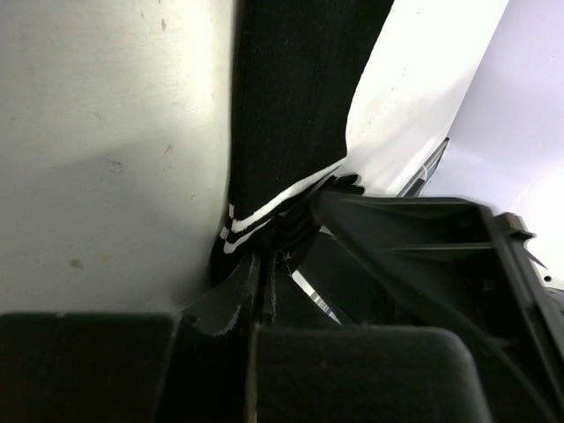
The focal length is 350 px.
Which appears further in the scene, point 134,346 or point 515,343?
point 515,343

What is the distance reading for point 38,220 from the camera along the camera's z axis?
0.067 meters

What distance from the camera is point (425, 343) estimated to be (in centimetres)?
3.1

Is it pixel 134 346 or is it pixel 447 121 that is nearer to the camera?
pixel 134 346

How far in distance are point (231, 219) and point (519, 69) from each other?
2.191 ft

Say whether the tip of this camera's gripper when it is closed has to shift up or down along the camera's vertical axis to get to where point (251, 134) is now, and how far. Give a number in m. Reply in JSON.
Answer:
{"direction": "up", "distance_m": 0.043}

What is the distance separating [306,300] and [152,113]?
58 millimetres

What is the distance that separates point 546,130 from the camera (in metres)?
0.595

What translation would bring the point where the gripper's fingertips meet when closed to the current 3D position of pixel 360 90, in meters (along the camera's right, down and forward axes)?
(0.047, -0.081, 0.027)

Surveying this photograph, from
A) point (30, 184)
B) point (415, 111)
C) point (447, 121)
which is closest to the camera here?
point (30, 184)

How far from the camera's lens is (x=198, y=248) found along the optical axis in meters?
0.119

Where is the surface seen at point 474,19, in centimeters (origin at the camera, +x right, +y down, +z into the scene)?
(20.0, -20.0, 35.2)

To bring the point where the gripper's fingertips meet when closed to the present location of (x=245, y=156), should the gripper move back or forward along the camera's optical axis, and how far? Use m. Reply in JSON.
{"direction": "back", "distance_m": 0.035}

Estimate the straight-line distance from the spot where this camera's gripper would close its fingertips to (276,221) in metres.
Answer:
0.016

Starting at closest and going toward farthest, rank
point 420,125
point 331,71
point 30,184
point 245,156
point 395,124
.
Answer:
point 30,184
point 245,156
point 331,71
point 395,124
point 420,125

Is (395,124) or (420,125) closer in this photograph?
(395,124)

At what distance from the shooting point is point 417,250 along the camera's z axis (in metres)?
0.142

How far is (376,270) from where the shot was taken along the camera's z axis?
5.38 inches

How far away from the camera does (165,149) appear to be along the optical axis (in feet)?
0.282

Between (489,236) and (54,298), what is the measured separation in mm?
158

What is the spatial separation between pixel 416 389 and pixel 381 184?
1.071 ft

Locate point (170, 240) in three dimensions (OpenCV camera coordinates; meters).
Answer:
(-0.033, 0.008, 0.105)

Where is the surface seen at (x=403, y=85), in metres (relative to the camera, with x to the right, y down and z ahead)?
(0.087, -0.090, 0.242)

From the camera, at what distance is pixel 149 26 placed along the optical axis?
0.222 feet

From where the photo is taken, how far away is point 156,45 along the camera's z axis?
71mm

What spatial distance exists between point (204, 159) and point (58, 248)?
1.73 inches
